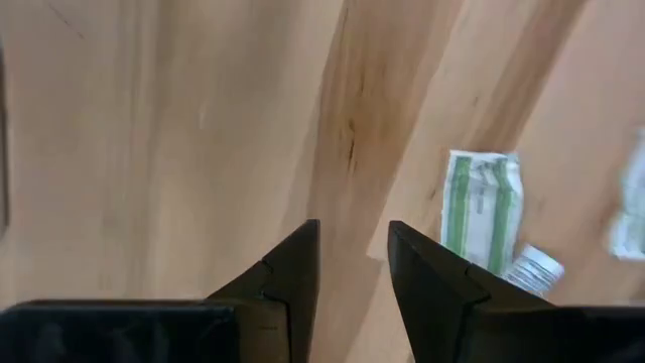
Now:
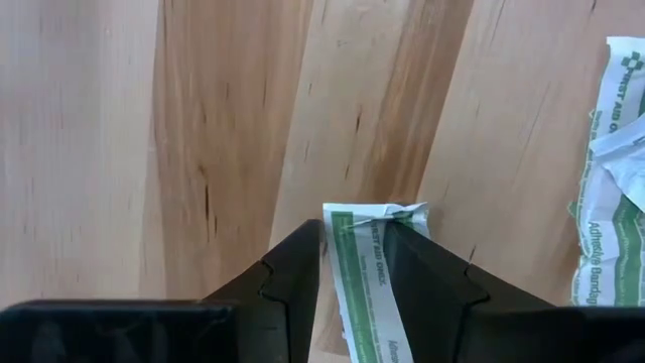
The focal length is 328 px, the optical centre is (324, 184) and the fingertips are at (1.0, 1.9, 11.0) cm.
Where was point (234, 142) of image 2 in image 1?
[379, 110]
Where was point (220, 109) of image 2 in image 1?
[374, 84]
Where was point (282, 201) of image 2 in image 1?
[408, 152]
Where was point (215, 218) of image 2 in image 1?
[355, 162]
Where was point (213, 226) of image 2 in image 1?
[352, 168]
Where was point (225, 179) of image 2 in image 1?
[368, 136]
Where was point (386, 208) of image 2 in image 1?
[492, 156]
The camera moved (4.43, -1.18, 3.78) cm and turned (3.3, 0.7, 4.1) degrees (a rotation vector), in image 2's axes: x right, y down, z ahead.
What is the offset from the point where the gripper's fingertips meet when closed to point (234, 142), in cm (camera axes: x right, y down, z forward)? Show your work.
In image 1: (379, 110)
Lens distortion: small
Without the rotation = (379, 110) rotated by (-3.3, -0.7, -4.1) degrees = (370, 126)
Shift in x = 370 − 234 = 136 px
Pixels from centre = 370 − 324 = 46 px
Depth = (focal length × move right − pixels from centre × move ahead) ÷ shift = (328 × 4.43 − 46 × 3.78) ÷ 136 = (1453.04 − 173.88) ÷ 136 = 1279.16 ÷ 136 = 9.4 cm
Right of the camera = (x − centre x) × depth ÷ focal length = (234 − 324) × 9.4 ÷ 328 = -2.6 cm
Down from the camera = (y − centre y) × depth ÷ focal length = (142 − 184) × 9.4 ÷ 328 = -1.2 cm
Offset = (right, down, depth) − fingertips = (-2.6, -1.2, 9.4) − (1.0, 1.9, 11.0) = (-3.6, -3.1, -1.6) cm
Would the fingertips close on that exact spot? no
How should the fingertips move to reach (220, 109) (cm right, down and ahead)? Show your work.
In image 1: (374, 84)
Lens distortion: small
Without the rotation = (374, 84) rotated by (-3.3, -0.7, -4.1) degrees = (363, 101)
Shift in x = 363 − 220 = 143 px
Pixels from centre = 363 − 324 = 39 px
Depth = (focal length × move right − pixels from centre × move ahead) ÷ shift = (328 × 4.43 − 39 × 3.78) ÷ 143 = (1453.04 − 147.42) ÷ 143 = 1305.62 ÷ 143 = 9.1 cm
Right of the camera = (x − centre x) × depth ÷ focal length = (220 − 324) × 9.1 ÷ 328 = -2.9 cm
Down from the camera = (y − centre y) × depth ÷ focal length = (109 − 184) × 9.1 ÷ 328 = -2.1 cm
Offset = (right, down, depth) − fingertips = (-2.9, -2.1, 9.1) − (1.0, 1.9, 11.0) = (-3.9, -4.0, -1.9) cm
Would the fingertips close on that exact spot? no
